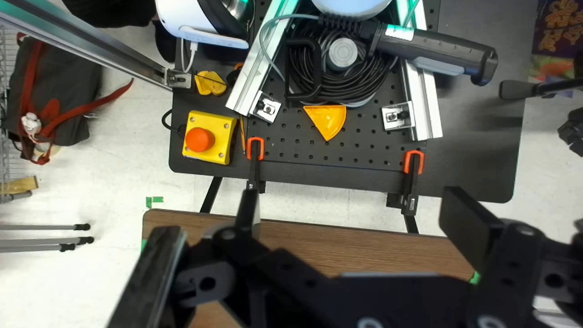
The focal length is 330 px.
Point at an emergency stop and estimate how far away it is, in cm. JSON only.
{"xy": [210, 138], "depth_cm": 57.1}
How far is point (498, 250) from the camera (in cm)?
9.9
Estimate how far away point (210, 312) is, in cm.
63.3
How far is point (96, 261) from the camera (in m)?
1.424
